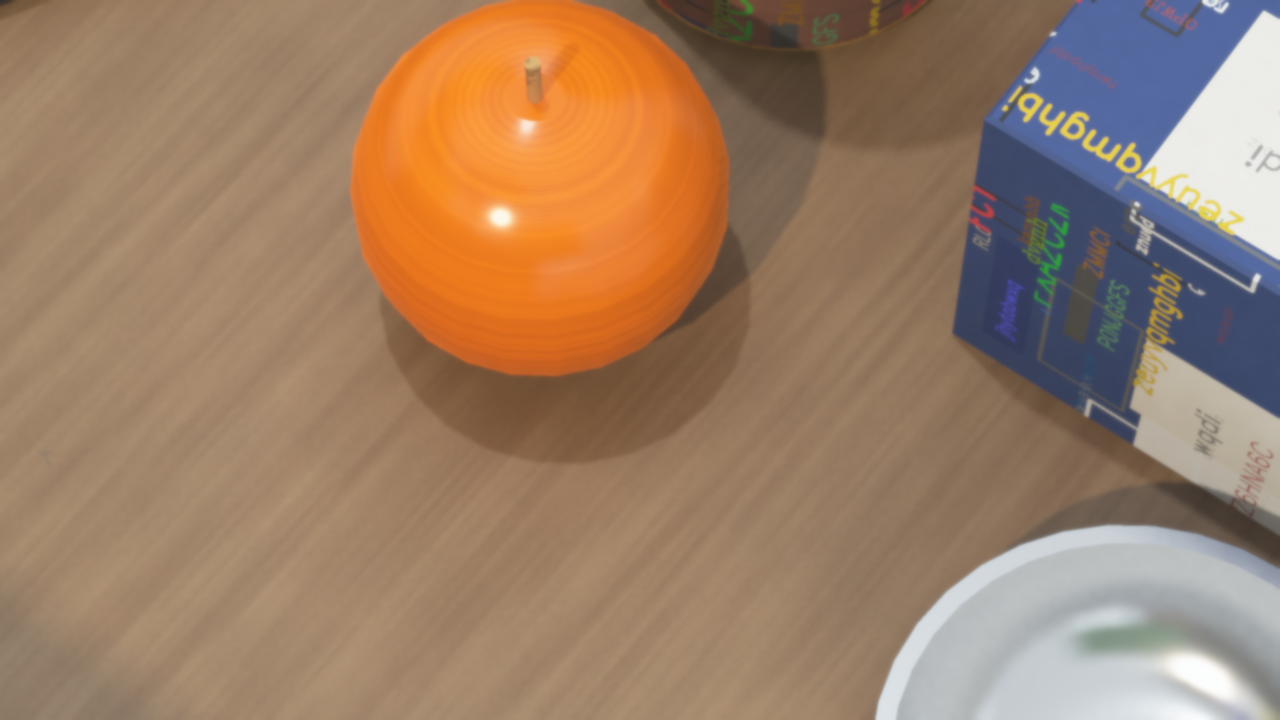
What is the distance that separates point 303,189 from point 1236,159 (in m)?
0.17

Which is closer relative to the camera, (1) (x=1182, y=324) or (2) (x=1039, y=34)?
(1) (x=1182, y=324)

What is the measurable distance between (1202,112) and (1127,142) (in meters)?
0.01

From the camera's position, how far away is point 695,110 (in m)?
0.58

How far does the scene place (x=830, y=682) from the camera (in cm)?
58.4

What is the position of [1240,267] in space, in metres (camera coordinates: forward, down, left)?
(0.536, -0.014, -0.089)

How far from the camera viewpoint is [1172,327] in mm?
562

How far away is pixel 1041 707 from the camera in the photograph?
1.892ft

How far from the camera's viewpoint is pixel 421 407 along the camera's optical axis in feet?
1.99

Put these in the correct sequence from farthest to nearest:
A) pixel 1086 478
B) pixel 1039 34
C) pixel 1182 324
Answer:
pixel 1039 34 > pixel 1086 478 > pixel 1182 324

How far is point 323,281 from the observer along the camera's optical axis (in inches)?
24.33

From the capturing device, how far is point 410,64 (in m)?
0.58

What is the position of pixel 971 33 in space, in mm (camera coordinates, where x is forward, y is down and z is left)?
(639, -58, -59)

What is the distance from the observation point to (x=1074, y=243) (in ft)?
1.84

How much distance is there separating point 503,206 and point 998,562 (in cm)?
9.6

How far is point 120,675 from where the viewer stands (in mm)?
585

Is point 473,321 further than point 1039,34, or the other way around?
point 1039,34

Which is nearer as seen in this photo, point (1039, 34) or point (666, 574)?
point (666, 574)

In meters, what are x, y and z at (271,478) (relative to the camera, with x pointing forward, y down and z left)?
(0.601, 0.020, 0.062)

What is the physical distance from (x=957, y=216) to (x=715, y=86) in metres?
0.05

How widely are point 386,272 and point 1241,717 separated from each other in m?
0.15

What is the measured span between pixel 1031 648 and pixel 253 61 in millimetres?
176

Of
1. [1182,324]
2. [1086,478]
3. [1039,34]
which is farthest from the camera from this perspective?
[1039,34]
